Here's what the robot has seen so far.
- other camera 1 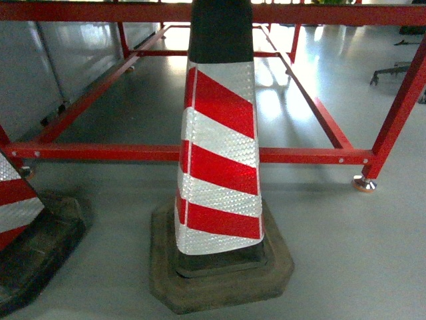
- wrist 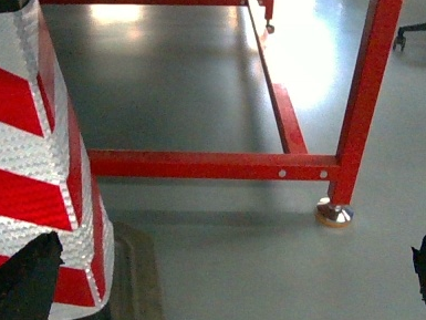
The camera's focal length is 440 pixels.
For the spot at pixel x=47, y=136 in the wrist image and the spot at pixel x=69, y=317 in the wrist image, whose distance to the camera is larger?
the spot at pixel x=69, y=317 in the wrist image
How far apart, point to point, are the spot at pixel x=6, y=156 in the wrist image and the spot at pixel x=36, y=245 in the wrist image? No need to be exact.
17 in
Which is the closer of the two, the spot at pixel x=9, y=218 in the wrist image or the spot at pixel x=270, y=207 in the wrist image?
the spot at pixel x=9, y=218 in the wrist image
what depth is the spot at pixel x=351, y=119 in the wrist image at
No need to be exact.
32 in
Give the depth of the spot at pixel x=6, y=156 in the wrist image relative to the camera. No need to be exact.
19 in
